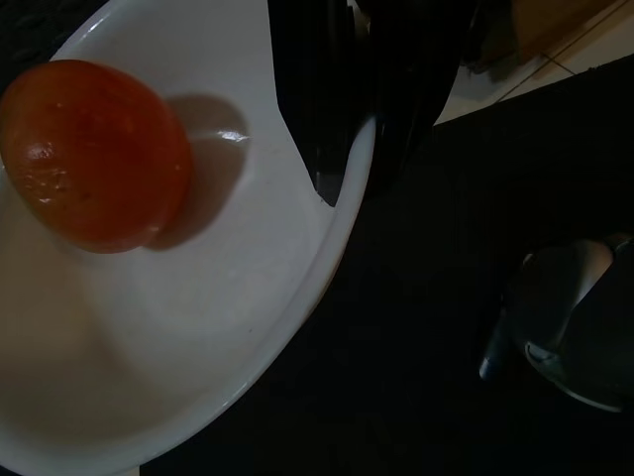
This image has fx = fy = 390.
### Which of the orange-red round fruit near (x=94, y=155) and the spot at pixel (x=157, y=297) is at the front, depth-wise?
I'd say the orange-red round fruit near (x=94, y=155).

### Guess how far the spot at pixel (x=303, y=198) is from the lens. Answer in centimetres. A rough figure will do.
The spot at pixel (x=303, y=198) sits about 12 cm away.

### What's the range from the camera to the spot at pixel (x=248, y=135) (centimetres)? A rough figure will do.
Its depth is about 15 cm.

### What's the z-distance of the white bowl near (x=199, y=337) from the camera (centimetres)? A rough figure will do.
Looks like 13 cm.

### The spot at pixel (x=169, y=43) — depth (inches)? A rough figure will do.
It's about 6 in away.

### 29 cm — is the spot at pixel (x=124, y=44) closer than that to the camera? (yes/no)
Yes

